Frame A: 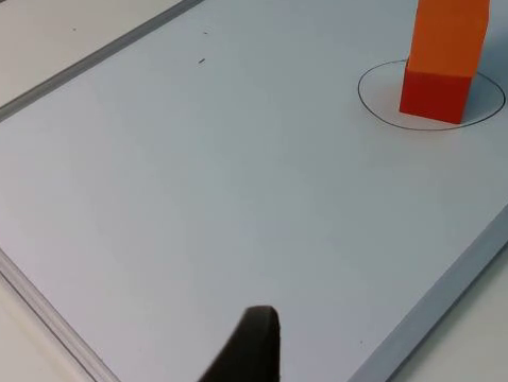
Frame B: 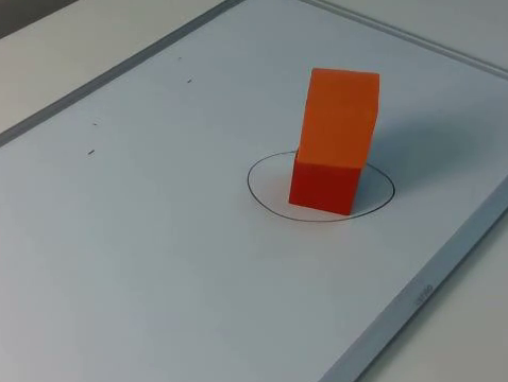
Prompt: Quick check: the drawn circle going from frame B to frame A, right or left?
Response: right

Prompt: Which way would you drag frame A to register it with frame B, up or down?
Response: down

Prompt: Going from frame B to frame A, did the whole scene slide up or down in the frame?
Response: up

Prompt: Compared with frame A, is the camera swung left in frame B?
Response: no

